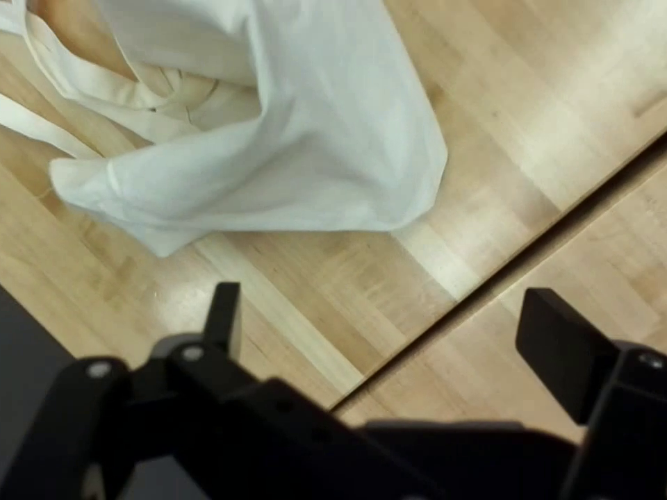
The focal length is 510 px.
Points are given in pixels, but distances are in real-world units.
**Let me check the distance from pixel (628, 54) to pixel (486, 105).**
That's roughly 9.7 centimeters.

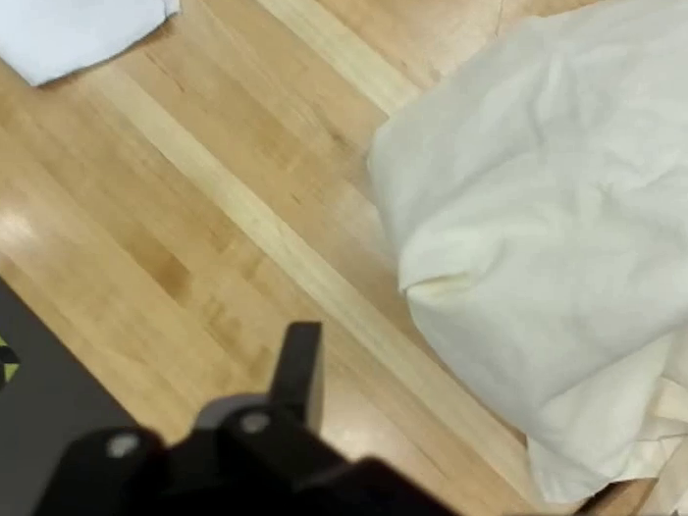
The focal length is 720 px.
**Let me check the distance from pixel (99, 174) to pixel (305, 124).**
That's roughly 17.5 centimeters.

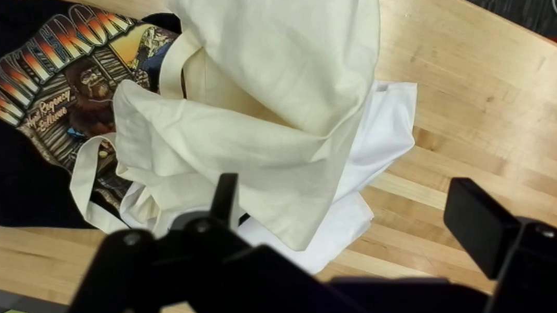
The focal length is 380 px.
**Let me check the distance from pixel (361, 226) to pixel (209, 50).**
That's roughly 33.7 centimeters.

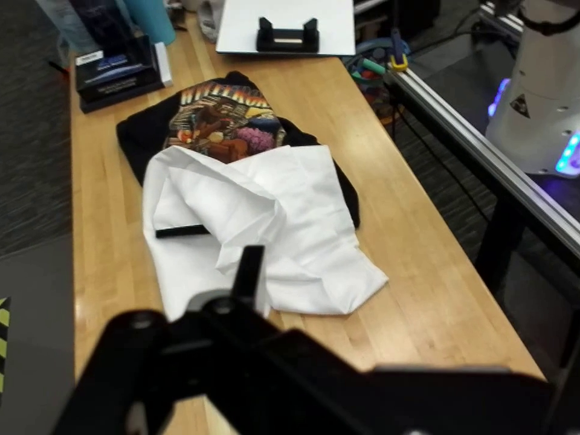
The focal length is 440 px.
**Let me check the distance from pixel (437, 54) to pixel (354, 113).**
That's roughly 21.0 centimeters.

